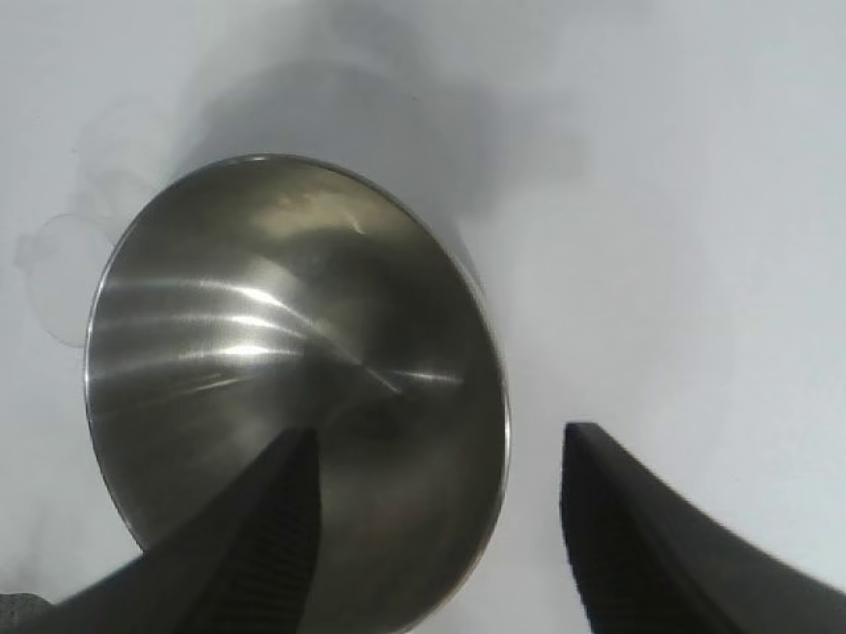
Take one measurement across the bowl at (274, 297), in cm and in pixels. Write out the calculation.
True size ≈ 19.2 cm
Edges: (100, 282), (502, 495)
Size in the image = √((502 − 100)² + (495 − 282)²) = 455 px
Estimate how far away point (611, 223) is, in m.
0.32
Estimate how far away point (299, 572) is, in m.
0.10
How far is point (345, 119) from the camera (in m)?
0.36
